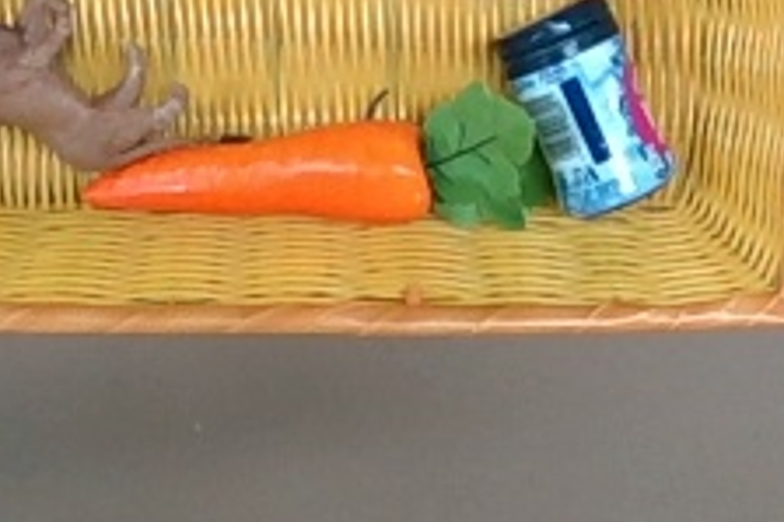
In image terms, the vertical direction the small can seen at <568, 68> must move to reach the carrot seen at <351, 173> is down.
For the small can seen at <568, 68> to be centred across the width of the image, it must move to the left.
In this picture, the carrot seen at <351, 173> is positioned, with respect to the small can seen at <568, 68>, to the left.
